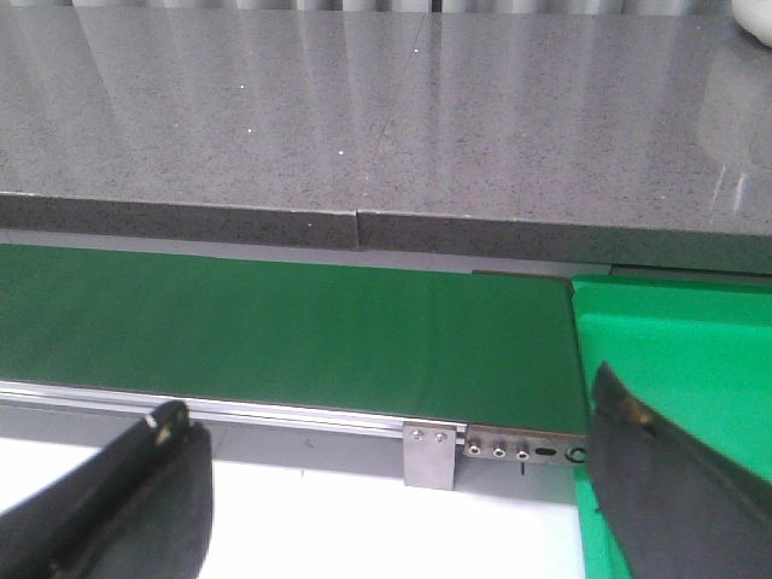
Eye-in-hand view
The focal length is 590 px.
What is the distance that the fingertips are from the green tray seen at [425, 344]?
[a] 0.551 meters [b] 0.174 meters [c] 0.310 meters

c

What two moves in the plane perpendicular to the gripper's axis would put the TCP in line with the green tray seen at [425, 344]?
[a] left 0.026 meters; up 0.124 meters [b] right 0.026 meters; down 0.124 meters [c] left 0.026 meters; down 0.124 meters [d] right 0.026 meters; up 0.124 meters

b

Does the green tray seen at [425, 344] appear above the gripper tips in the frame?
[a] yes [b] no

a

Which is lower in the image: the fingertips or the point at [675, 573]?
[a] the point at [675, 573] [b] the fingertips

a

